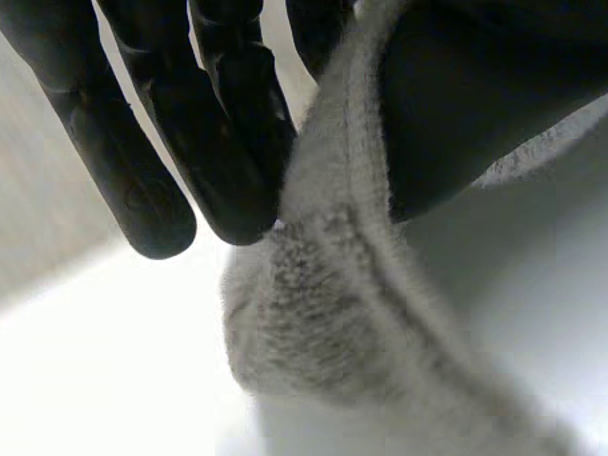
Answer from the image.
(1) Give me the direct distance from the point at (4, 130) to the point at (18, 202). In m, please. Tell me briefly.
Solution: Going straight from the point at (4, 130) to the point at (18, 202) covers 0.080 meters.
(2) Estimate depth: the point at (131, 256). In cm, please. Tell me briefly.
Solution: From the viewpoint of this photo, the point at (131, 256) is 58.7 centimeters away.
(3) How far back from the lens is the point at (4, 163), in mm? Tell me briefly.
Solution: The distance from the camera to the point at (4, 163) is 575 millimeters.
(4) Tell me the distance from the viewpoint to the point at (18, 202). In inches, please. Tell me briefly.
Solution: In camera coordinates, the point at (18, 202) has a depth of 23.2 inches.
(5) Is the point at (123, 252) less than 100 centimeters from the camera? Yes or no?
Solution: yes
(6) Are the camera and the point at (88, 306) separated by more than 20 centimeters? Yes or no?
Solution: yes
